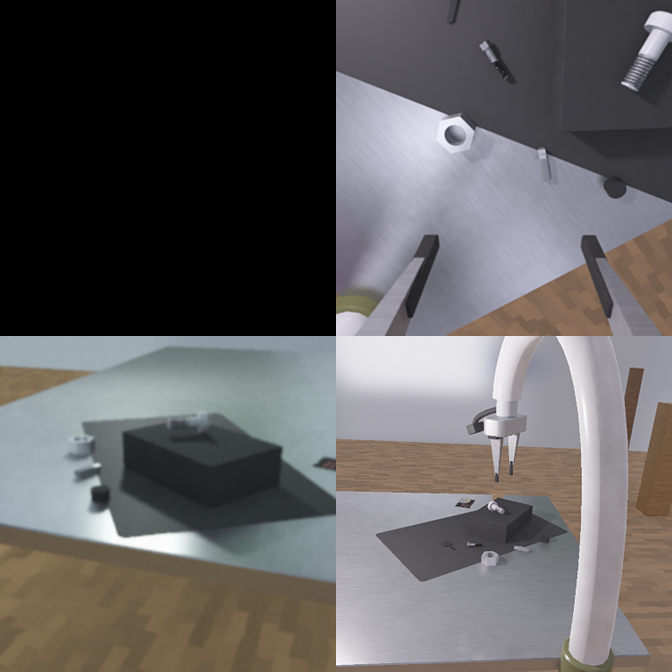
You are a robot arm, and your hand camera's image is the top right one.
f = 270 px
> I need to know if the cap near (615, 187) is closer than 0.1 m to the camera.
no
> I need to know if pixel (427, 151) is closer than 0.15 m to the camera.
no
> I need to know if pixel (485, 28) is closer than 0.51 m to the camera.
yes
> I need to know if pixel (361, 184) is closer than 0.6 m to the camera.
yes
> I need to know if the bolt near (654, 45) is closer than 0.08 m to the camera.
no
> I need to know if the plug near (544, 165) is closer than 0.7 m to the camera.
yes
